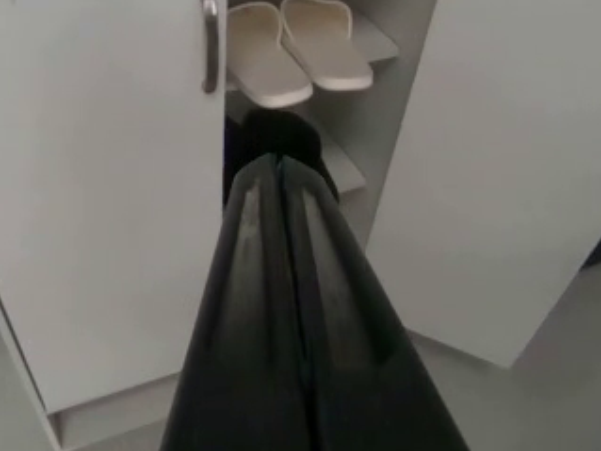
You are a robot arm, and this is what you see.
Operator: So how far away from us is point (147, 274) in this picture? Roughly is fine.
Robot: Maybe 26 in.
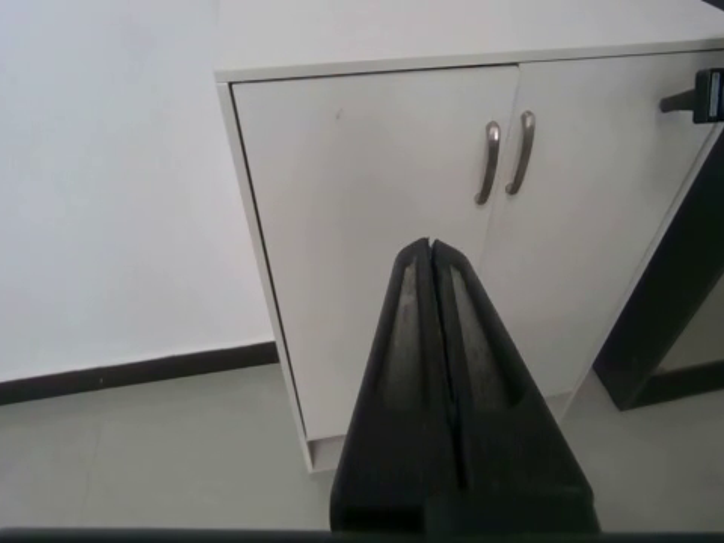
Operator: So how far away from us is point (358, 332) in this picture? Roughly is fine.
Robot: Maybe 24 in.
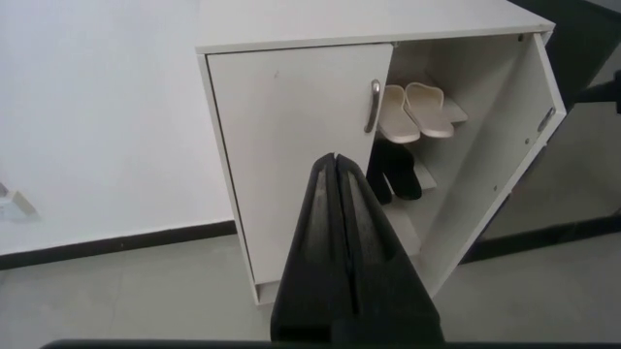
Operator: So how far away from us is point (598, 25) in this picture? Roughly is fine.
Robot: Maybe 21 in.
